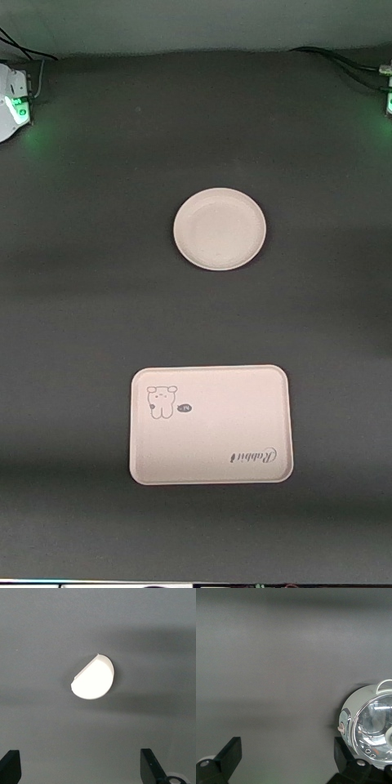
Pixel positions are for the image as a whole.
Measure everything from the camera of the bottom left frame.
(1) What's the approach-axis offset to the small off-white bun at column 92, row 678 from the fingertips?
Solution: I'd say 110 millimeters.
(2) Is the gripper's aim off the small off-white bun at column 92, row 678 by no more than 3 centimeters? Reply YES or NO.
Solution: NO
